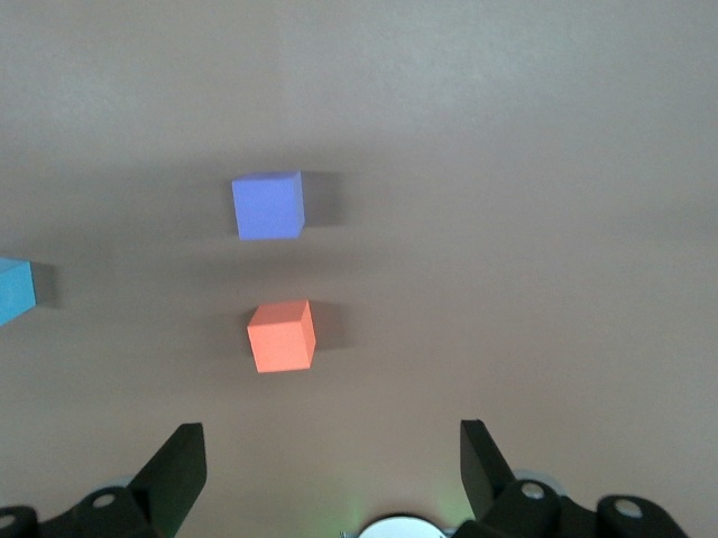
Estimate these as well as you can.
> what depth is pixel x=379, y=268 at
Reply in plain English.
The depth of pixel x=379, y=268 is 51.9 cm.
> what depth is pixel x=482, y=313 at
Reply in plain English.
The depth of pixel x=482, y=313 is 53.6 cm.
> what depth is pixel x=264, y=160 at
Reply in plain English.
The depth of pixel x=264, y=160 is 47.7 cm.
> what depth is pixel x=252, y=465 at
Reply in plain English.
The depth of pixel x=252, y=465 is 64.1 cm.
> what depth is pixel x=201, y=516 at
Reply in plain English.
The depth of pixel x=201, y=516 is 68.4 cm.
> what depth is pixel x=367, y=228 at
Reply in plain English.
The depth of pixel x=367, y=228 is 50.1 cm.
